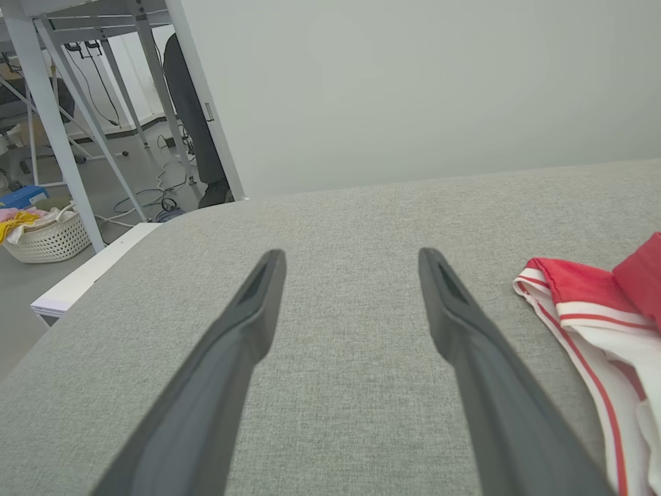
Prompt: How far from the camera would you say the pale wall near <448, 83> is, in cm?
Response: Depth: 58 cm.

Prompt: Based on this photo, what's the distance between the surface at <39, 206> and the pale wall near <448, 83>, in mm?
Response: 1611 mm

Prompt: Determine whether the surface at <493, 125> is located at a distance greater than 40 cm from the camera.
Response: Yep.

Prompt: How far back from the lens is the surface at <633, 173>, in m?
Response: The camera is 0.37 m from the surface at <633, 173>.

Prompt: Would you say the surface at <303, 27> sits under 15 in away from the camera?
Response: Nope.

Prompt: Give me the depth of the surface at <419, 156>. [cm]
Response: Maybe 67 cm.

